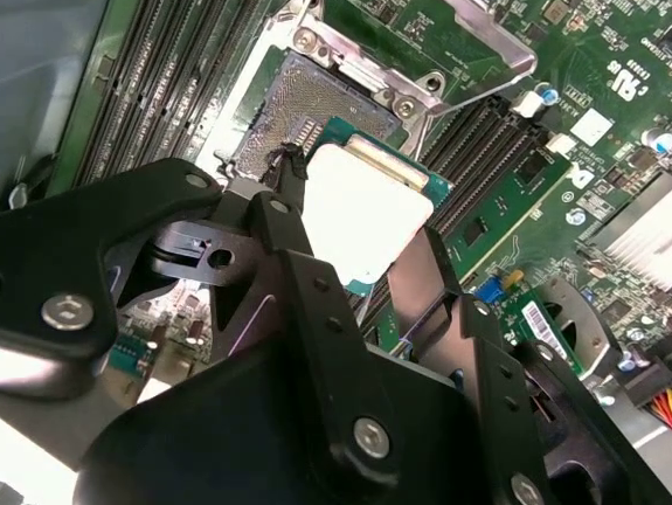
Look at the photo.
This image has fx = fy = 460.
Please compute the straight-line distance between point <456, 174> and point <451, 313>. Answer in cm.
9.0 centimeters

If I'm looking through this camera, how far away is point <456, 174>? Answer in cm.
19.8 centimeters

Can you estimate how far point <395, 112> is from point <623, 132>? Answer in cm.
9.6 centimeters

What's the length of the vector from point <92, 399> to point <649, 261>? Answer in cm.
23.2 centimeters

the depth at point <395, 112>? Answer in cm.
18.2 centimeters

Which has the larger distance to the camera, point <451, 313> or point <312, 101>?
point <312, 101>

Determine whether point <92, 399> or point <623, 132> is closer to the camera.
point <92, 399>

